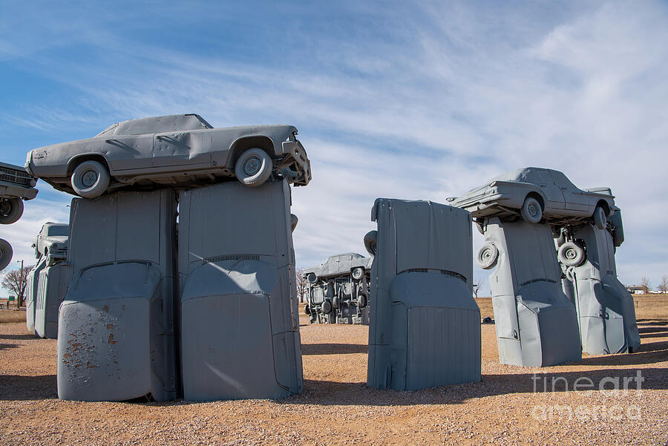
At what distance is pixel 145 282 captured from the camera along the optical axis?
26.0ft

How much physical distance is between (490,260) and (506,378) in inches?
128

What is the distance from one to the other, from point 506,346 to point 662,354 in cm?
416

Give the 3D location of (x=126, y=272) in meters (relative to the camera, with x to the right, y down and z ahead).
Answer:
(-3.27, 0.78, 8.05)

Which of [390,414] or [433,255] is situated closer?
[390,414]

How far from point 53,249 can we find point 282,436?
681 inches

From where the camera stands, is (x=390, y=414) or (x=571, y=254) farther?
(x=571, y=254)

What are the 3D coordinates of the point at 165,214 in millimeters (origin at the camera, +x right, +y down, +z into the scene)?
(-2771, -134, 8391)

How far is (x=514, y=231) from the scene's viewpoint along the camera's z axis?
39.1ft

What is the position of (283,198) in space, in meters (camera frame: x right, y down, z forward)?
(-0.81, -0.39, 8.10)

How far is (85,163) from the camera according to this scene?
8.16 m

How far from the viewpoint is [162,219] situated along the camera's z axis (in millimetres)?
8367

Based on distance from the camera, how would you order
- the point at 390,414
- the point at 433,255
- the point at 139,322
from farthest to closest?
the point at 433,255
the point at 139,322
the point at 390,414

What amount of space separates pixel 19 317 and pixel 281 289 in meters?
28.1

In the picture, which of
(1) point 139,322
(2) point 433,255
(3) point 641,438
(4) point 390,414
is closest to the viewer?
(3) point 641,438

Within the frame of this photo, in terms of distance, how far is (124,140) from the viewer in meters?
8.16

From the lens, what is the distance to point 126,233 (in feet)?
27.4

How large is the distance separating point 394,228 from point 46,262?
16583mm

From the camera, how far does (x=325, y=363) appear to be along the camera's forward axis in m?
12.1

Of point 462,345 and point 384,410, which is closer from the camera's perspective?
point 384,410

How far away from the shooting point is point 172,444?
5.25 m

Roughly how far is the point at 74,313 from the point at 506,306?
864cm

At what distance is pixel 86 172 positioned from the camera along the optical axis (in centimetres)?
827
